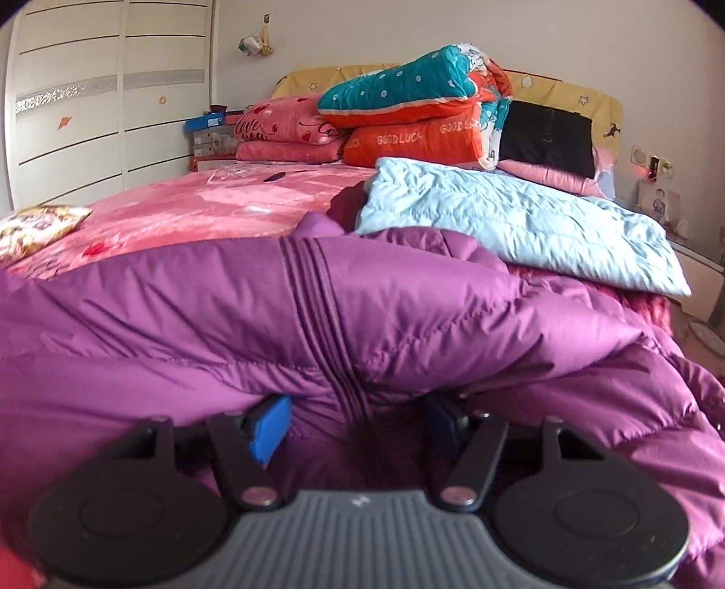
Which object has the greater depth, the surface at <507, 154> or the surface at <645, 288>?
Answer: the surface at <507, 154>
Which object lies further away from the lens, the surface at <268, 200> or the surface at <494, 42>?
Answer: the surface at <494, 42>
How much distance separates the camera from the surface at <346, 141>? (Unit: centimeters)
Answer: 124.1 centimetres
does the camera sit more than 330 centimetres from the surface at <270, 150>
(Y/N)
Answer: N
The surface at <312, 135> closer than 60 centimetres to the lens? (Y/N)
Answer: N
